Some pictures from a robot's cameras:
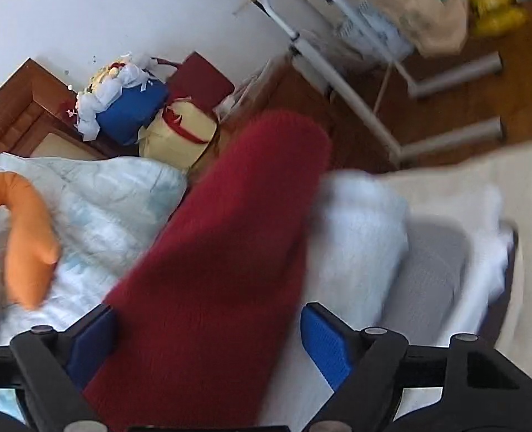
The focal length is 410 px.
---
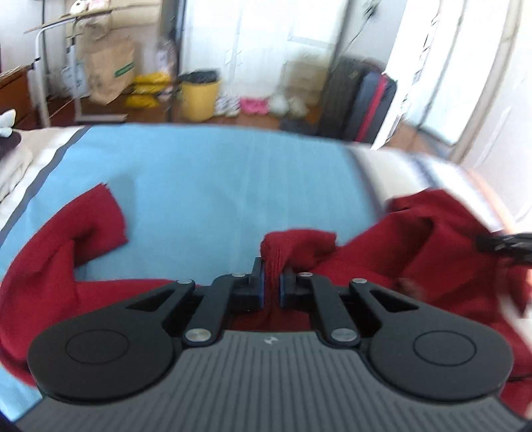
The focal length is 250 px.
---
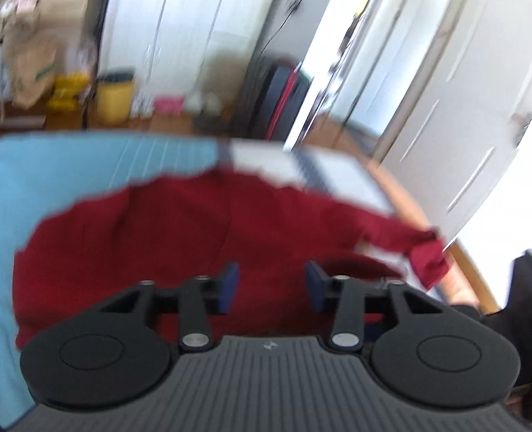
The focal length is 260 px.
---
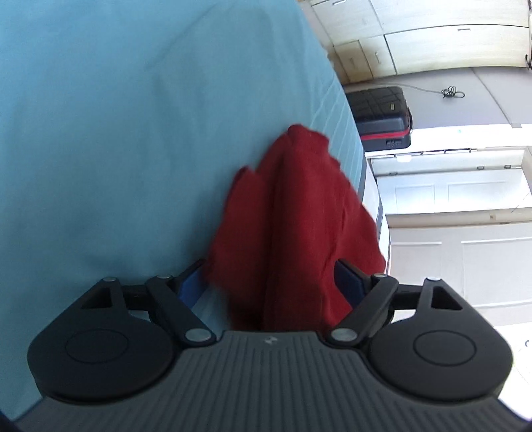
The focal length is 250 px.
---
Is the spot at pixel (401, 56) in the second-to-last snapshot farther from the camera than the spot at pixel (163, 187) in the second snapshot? yes
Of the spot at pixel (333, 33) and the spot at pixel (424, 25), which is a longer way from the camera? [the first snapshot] the spot at pixel (333, 33)
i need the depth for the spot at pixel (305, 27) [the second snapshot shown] about 134.6 cm
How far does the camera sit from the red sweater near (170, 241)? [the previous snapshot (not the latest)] about 24.8 cm
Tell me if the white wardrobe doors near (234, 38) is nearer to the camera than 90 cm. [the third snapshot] no
